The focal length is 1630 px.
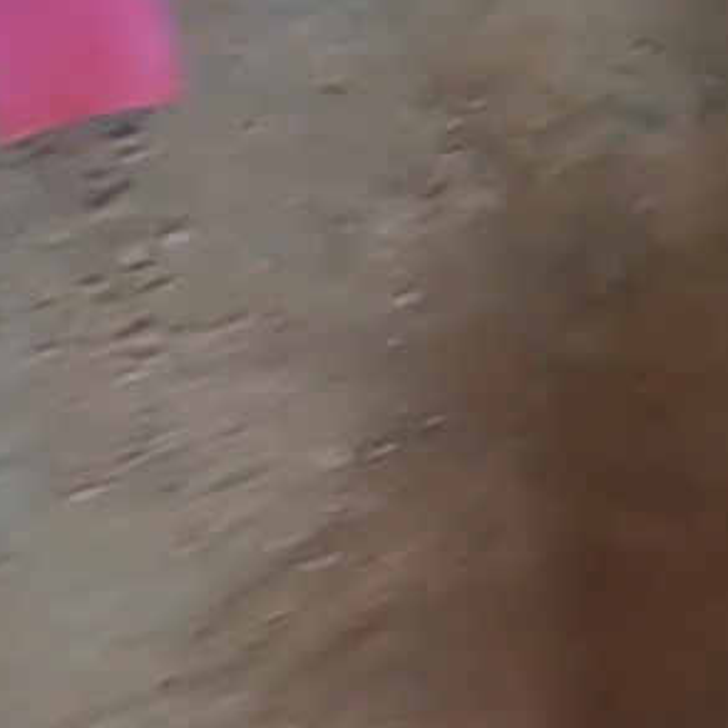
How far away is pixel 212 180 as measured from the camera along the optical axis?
14.26 inches

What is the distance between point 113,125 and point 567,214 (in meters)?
0.10

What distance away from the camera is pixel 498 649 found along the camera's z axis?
12.72 inches

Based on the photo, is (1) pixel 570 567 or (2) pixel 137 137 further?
(2) pixel 137 137

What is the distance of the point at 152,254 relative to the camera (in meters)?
0.35

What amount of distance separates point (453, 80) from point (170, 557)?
12.5 centimetres

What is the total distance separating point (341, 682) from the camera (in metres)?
0.32

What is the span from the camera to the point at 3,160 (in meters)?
0.36

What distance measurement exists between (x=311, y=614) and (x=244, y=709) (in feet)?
0.07

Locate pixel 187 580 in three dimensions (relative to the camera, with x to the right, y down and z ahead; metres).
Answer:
(-0.034, 0.042, 0.329)

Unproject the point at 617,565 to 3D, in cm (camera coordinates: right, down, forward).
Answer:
(5.1, 4.0, 32.9)

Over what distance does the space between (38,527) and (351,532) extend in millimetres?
62

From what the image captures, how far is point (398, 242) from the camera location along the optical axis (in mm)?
355

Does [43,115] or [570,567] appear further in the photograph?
[43,115]

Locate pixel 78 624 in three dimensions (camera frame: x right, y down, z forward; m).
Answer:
(-0.055, 0.050, 0.327)

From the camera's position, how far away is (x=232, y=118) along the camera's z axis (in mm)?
367

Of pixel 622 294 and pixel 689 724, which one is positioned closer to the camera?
pixel 689 724

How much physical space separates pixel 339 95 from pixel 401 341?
0.06m

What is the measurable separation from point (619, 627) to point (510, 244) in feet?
0.28

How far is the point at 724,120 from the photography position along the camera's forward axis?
36.6 centimetres

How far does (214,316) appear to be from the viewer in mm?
350
